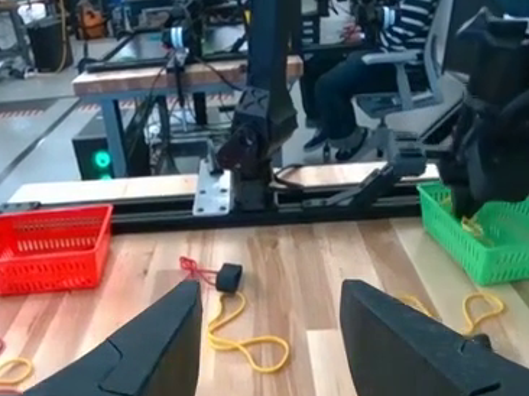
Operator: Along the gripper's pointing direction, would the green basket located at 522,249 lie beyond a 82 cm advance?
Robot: No.
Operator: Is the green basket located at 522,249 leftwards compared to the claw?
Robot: No.
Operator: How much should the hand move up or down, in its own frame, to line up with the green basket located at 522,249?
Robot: Down 12.7 cm.
